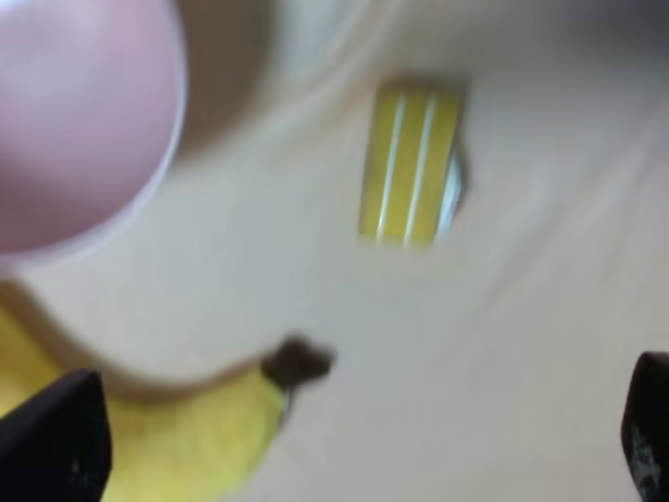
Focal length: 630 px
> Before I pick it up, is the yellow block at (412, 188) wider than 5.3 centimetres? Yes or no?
no
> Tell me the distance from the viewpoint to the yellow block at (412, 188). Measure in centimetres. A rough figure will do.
The yellow block at (412, 188) lies at roughly 26 centimetres from the camera.
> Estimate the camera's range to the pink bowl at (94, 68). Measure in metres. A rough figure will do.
Relative to the camera, the pink bowl at (94, 68) sits at a depth of 0.26 metres.
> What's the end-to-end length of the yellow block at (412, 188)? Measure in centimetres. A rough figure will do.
The real-world length of the yellow block at (412, 188) comes to approximately 7 centimetres.
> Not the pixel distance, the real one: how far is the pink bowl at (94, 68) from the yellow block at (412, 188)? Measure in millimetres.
Going straight from the pink bowl at (94, 68) to the yellow block at (412, 188) covers 140 millimetres.
